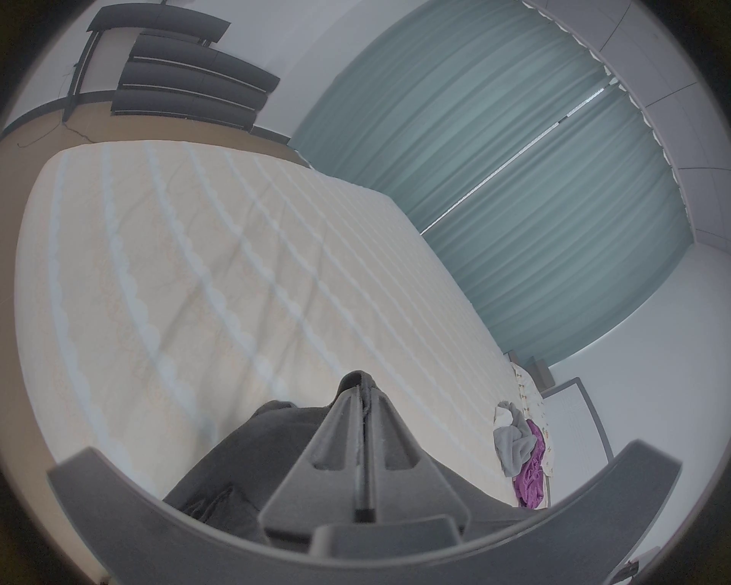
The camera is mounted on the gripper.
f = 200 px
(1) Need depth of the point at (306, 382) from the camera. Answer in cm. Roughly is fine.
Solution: 20 centimeters.
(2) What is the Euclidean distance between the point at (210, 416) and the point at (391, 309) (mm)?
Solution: roughly 357 millimeters
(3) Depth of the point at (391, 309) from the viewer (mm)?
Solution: Approximately 418 millimeters.
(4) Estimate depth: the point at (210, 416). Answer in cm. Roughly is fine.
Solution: Around 12 centimeters.
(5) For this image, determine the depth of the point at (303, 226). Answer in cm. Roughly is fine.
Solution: About 36 centimeters from the camera.
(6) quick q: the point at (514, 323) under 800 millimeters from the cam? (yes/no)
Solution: no
